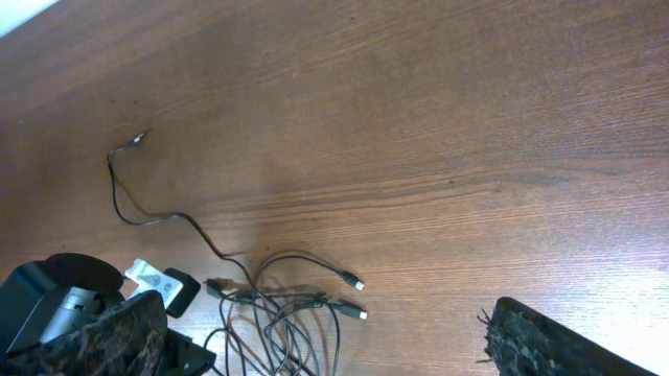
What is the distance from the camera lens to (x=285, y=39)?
40.5 centimetres

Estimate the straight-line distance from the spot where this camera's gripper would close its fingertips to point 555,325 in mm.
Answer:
54

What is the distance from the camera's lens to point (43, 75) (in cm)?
58.9

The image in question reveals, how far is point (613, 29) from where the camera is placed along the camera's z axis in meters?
0.286

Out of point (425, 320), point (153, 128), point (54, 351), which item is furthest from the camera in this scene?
point (153, 128)

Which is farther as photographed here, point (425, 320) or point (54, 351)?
point (425, 320)

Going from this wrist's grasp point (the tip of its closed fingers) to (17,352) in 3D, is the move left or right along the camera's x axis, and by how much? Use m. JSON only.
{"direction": "left", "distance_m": 0.211}

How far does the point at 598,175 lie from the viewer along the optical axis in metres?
0.296

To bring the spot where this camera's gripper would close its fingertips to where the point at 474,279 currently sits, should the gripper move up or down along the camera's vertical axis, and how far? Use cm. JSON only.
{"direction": "down", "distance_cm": 5.8}

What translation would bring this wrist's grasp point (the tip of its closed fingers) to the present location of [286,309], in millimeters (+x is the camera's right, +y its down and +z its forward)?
(-56, 120, 332)

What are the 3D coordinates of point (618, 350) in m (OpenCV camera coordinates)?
(0.255, 0.145, 0.299)

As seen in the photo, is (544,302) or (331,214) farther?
(331,214)

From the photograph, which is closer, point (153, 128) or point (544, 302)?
point (544, 302)

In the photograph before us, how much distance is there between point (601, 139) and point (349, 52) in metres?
0.255

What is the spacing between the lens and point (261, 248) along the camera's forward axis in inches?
17.16

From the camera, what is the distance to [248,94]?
429 millimetres

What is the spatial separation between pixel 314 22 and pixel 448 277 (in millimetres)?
319

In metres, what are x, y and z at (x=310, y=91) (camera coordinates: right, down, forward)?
(-0.024, -0.112, 0.396)

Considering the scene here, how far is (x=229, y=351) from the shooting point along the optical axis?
1.533ft

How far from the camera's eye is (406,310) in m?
0.370

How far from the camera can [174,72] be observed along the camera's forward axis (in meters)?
0.475

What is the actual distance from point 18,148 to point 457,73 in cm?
77.3

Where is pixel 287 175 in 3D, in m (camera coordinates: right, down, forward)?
(-0.053, -0.013, 0.414)

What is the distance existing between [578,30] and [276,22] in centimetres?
31.2

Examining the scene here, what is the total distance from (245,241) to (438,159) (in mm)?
263

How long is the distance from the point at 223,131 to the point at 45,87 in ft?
1.309

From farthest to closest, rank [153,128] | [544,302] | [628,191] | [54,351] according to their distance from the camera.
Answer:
[153,128] > [544,302] > [628,191] > [54,351]
